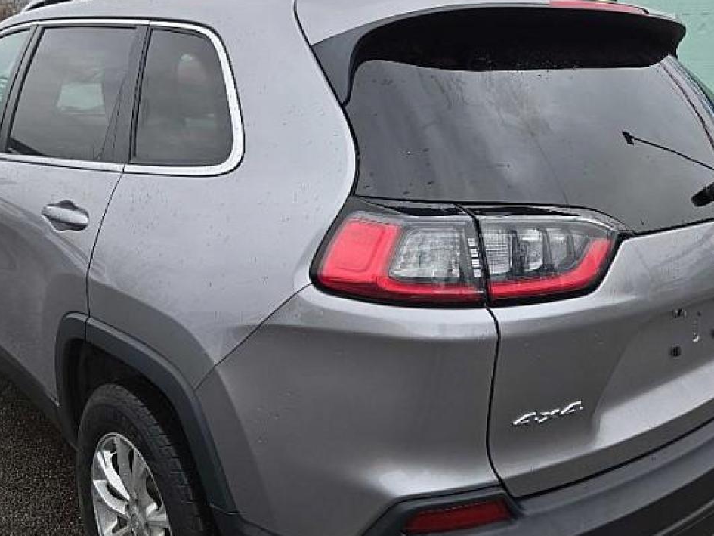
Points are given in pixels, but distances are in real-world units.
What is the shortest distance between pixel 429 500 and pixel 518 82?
943 millimetres

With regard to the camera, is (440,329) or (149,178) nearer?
(440,329)

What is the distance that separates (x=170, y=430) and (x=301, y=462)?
19.4 inches

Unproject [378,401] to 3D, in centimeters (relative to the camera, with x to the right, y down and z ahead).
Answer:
(4, 25, 145)

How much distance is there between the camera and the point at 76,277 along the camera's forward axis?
2134 mm

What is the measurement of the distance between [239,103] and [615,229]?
90 centimetres

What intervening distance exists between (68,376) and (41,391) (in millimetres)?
323

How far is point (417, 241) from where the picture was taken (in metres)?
1.47

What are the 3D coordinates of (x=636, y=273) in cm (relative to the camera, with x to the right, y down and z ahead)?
(57, 1, 160)

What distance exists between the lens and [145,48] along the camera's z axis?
221 cm

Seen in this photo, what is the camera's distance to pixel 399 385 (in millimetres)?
1432

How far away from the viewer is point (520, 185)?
158cm

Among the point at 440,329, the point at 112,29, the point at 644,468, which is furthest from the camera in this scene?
the point at 112,29

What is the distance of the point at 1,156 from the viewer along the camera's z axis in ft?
8.95

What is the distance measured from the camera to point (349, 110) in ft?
5.31

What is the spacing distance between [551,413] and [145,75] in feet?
4.77

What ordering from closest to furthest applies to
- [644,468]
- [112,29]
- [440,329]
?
1. [440,329]
2. [644,468]
3. [112,29]

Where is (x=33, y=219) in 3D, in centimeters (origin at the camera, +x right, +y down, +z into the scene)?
(-102, -15, 238)

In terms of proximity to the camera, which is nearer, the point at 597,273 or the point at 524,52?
the point at 597,273

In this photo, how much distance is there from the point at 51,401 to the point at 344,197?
153 centimetres

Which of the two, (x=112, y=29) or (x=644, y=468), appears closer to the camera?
(x=644, y=468)

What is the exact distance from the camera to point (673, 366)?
70.9 inches

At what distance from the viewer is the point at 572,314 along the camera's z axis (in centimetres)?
150
